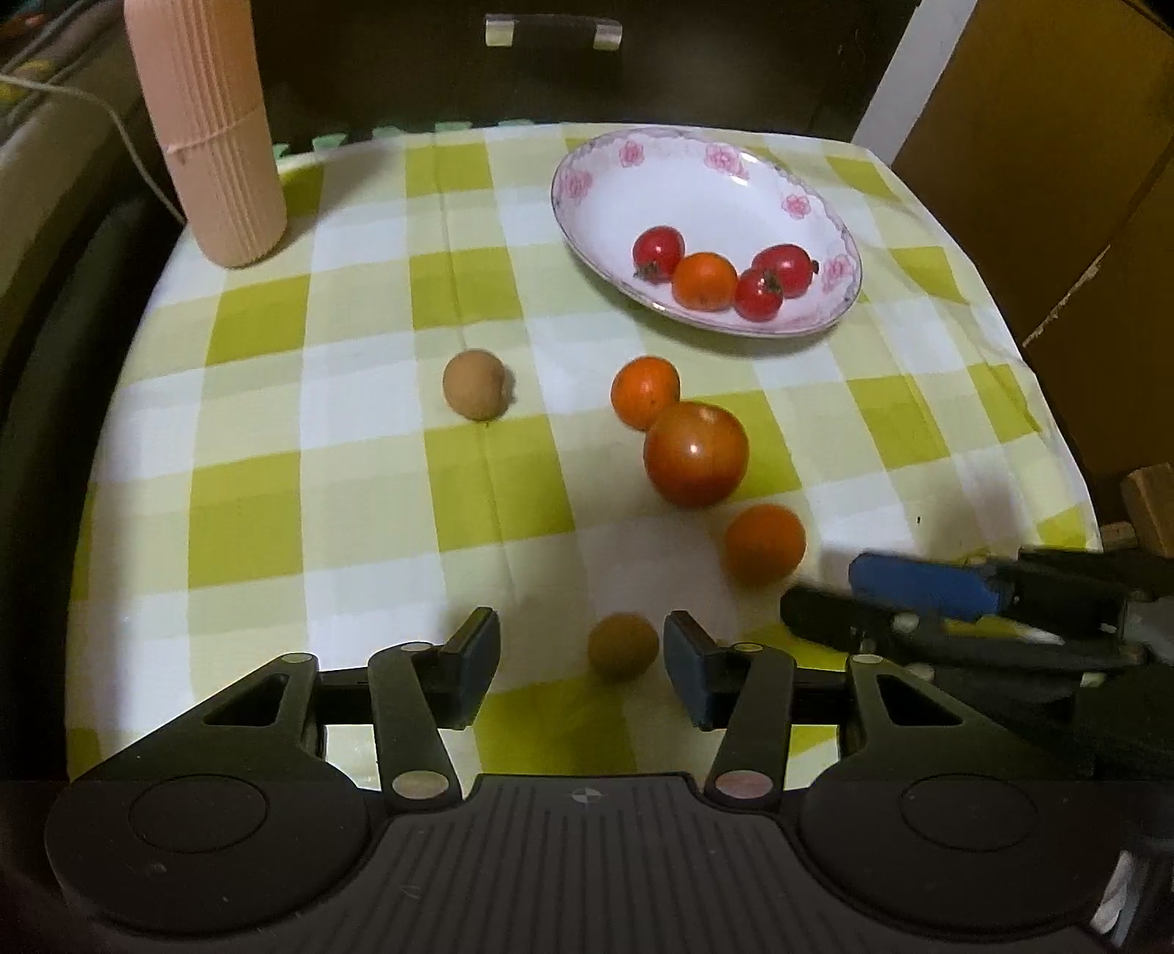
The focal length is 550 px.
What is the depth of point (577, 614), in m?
0.207
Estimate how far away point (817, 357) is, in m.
0.282
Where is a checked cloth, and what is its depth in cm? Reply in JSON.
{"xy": [249, 514], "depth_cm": 19.9}
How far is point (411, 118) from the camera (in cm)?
31.5
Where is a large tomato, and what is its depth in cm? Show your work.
Location: (696, 455)
Edge pixels: (685, 508), (706, 403)
Span in the image = √((706 − 685)² + (508 − 403)²) = 107 px
Physical span ≈ 4.2 cm
Distance = focal length × physical span / span in the image = 550 × 4.2 / 107 = 21.6 cm
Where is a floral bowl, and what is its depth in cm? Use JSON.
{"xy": [828, 221], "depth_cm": 29.0}
